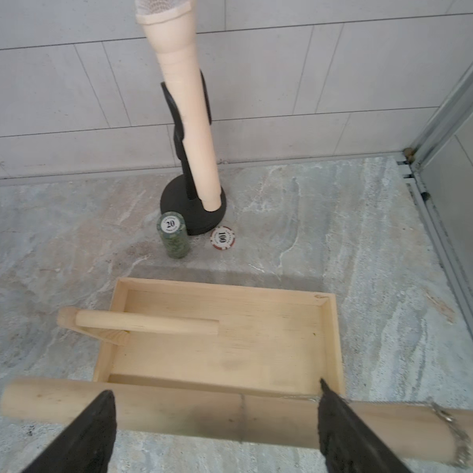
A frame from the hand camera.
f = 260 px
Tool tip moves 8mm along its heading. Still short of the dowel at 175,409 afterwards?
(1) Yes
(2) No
(1)
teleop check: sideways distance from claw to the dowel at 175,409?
left 1.9cm
